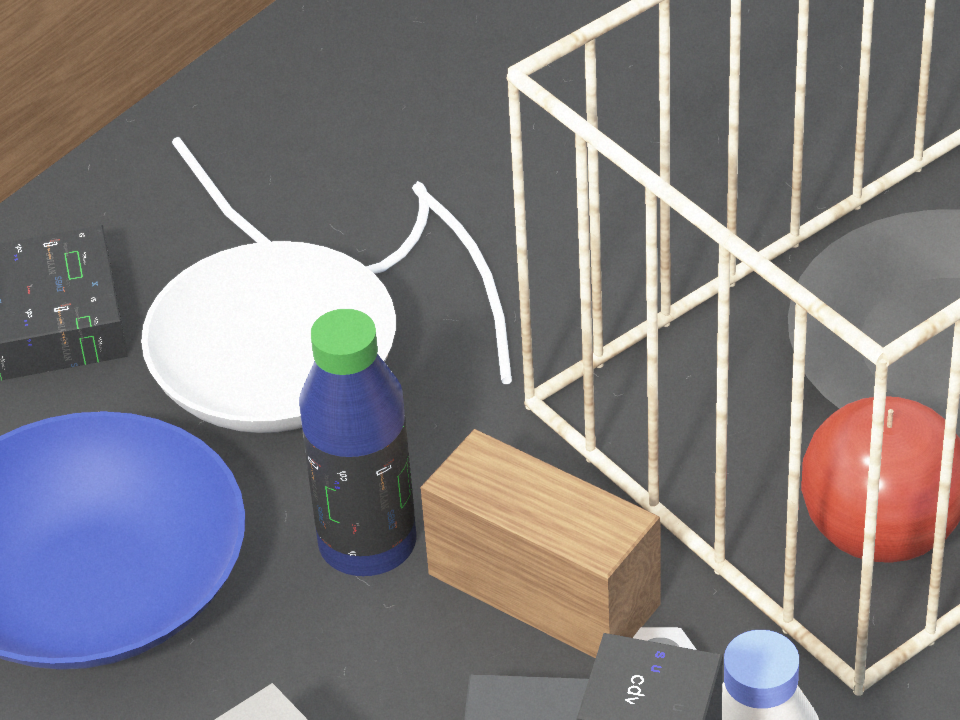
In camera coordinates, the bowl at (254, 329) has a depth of 152 cm.
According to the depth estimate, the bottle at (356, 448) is 133 cm from the camera.
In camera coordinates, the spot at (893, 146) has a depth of 160 cm.
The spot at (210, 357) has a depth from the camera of 150 cm.
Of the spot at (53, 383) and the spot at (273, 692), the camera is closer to the spot at (273, 692).
